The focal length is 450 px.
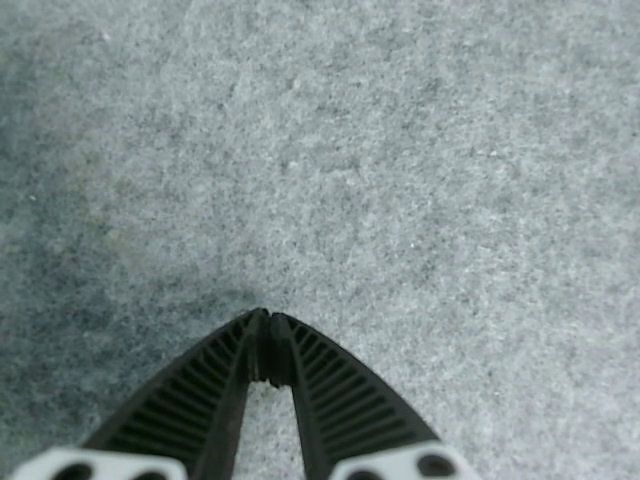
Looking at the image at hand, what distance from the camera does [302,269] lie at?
13.3cm

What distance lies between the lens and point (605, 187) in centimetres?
14.0

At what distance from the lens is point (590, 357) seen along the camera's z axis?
135 millimetres

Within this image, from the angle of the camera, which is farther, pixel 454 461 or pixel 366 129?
pixel 366 129

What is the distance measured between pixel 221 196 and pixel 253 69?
1.55 inches

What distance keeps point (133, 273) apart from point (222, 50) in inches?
2.79

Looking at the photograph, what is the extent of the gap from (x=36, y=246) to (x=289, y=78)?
3.46 inches

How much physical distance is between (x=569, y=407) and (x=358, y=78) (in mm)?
115

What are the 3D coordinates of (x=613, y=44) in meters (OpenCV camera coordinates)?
(0.095, -0.060, 0.143)

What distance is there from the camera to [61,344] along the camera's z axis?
0.13 m

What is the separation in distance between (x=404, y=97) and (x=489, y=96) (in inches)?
1.03

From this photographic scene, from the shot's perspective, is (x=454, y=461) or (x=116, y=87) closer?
(x=454, y=461)

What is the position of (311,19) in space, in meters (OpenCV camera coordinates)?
(0.000, -0.065, 0.138)

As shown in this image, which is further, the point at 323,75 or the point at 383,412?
the point at 323,75

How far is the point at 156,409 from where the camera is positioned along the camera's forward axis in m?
0.09

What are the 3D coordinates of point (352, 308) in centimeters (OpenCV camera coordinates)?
(1.2, 2.2, 13.4)

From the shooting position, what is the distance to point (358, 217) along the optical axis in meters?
0.14

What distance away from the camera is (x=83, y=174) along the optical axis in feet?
0.43

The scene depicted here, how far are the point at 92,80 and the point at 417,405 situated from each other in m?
0.14

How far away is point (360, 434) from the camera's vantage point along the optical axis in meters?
0.09

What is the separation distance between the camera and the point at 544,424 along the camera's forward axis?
0.13 m
